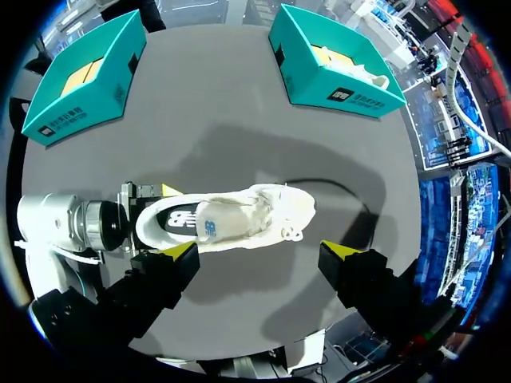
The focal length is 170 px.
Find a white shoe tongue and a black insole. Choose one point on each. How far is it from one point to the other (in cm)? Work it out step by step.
White shoe tongue: at (220, 221), depth ≈ 22.1 cm
Black insole: at (176, 219), depth ≈ 24.1 cm
Offset in the image plane ≈ 7.8 cm
Depth offset = 24.1 − 22.1 = 2.0 cm
Total distance = √(offset in the image plane² + depth offset²) = √(7.8² + 2.0²) = 8.1 cm
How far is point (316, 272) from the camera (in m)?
0.329
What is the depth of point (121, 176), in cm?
25.7
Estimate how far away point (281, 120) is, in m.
0.355
